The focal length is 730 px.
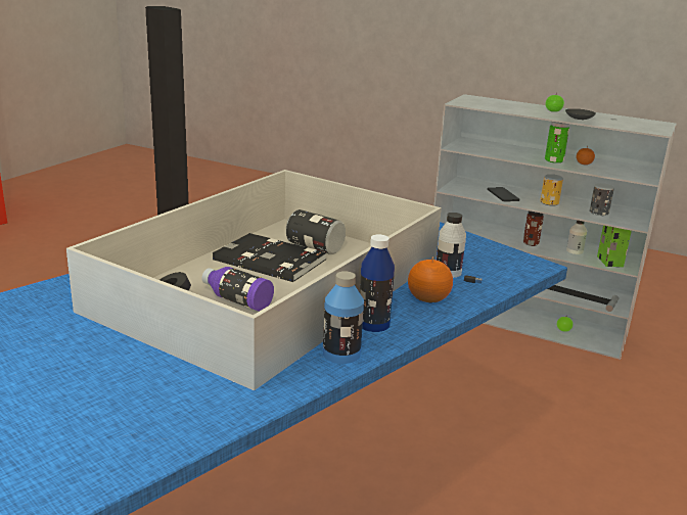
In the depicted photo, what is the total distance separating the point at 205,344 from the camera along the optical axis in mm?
1100

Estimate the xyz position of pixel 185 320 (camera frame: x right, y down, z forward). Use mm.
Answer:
(-239, 95, 1108)

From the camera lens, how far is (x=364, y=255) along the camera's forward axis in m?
1.260

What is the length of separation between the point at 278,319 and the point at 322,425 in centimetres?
139.0

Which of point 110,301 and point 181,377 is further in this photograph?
point 110,301

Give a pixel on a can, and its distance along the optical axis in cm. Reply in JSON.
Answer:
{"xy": [315, 231], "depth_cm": 151.4}

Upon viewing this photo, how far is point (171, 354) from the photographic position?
1.154m

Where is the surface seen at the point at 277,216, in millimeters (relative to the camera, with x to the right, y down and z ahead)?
(-153, -96, 1696)

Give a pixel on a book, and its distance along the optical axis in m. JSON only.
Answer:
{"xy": [270, 256], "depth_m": 1.476}

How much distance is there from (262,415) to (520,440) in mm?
1556

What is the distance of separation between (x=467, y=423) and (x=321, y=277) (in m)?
1.451

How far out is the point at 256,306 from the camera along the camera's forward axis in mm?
1274

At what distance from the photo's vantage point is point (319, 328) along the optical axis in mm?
1191

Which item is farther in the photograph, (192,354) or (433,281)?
(433,281)

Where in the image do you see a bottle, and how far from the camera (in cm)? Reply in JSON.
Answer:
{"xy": [342, 321], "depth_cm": 112.2}

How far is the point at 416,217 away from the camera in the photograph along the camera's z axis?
1.524 metres

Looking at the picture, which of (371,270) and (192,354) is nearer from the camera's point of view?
(192,354)

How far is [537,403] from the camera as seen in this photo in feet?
8.414

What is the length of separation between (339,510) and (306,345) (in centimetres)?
103.9

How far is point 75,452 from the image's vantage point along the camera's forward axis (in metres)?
0.931
